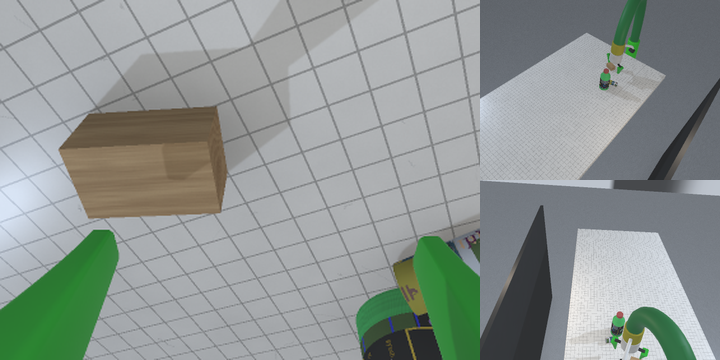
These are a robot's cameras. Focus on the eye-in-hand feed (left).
which one is more distant the battery at pixel <475, 254> or the block at pixel <148, 162> Answer: the battery
How far does the camera sit from point <157, 132>? Answer: 143 mm
camera to point <428, 110> distance pls Answer: 147 mm
